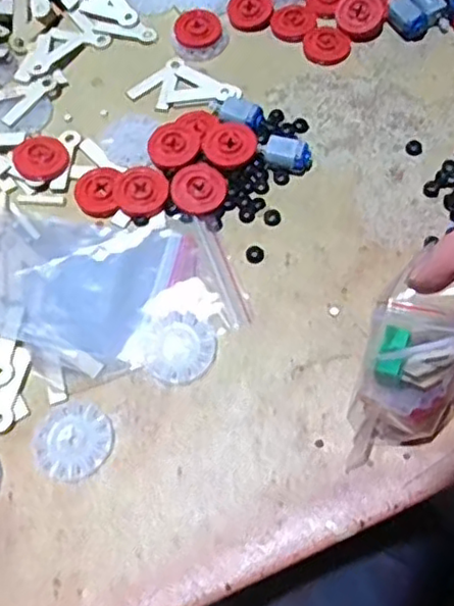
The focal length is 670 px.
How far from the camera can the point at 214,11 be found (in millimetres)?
469

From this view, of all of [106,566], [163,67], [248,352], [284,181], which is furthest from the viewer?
[163,67]

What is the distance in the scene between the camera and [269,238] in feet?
1.30

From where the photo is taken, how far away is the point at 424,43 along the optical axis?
0.44 metres

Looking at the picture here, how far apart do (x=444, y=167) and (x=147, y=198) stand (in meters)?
0.18

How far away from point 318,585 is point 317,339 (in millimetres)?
153

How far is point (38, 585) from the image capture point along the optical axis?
0.34 m

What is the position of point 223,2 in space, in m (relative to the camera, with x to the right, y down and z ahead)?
(-0.002, -0.215, 0.469)

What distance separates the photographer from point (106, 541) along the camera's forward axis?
1.117 ft

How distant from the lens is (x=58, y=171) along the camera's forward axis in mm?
426

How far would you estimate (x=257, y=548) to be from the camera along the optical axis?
1.068 feet

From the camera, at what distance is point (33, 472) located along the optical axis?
35.9 centimetres

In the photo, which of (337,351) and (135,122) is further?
(135,122)

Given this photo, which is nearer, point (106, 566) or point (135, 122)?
point (106, 566)

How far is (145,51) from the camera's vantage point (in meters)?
0.46

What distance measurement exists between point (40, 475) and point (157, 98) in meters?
0.25

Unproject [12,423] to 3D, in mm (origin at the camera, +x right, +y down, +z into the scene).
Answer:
(-111, 63, 369)

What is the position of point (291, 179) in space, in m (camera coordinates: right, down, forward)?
(0.041, -0.077, 0.411)

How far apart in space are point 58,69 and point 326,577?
0.37 metres

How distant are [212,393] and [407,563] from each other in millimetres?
179

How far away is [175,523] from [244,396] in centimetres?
7.1

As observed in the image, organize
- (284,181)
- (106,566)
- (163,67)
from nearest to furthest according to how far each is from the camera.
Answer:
(106,566), (284,181), (163,67)

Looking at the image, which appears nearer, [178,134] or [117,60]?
[178,134]
